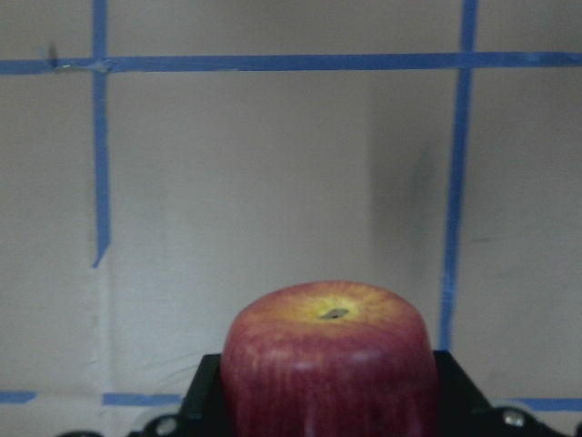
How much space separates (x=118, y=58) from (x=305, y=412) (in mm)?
258

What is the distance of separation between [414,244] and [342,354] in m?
0.178

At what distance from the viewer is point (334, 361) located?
125mm

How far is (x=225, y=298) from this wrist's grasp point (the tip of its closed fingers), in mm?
152

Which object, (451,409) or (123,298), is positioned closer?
(451,409)

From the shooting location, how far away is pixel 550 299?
0.291 m

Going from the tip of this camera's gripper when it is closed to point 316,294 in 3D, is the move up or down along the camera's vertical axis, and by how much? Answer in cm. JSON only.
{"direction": "up", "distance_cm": 3.0}

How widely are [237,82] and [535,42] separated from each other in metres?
0.194

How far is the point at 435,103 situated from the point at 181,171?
17.6cm

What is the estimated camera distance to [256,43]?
0.910 feet

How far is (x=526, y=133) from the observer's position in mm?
278

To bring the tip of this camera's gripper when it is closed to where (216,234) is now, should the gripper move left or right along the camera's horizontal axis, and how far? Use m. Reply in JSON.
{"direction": "left", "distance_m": 0.065}

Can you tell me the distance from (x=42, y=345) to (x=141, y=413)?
0.088m

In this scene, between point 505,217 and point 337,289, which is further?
point 505,217

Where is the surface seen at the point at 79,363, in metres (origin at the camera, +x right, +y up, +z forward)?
(-0.157, -0.107, 0.310)

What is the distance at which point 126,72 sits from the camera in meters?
0.283

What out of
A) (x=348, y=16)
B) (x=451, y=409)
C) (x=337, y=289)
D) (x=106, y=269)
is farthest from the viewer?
(x=106, y=269)

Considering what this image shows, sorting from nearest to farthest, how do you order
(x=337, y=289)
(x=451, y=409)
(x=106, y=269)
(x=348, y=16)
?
(x=451, y=409)
(x=337, y=289)
(x=348, y=16)
(x=106, y=269)

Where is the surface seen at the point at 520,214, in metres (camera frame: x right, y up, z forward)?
(0.153, 0.003, 0.284)

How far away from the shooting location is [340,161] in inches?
11.21

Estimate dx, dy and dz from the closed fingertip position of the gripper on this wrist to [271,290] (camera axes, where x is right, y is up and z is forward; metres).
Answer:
(-0.027, 0.007, 0.137)

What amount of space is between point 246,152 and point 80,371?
0.203 m

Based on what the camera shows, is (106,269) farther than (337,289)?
Yes

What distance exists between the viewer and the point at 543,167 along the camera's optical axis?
28.0 cm

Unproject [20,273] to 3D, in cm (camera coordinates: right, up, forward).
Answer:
(-19.6, -4.0, 30.3)

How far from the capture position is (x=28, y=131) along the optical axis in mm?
291

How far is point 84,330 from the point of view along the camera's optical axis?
0.307 m
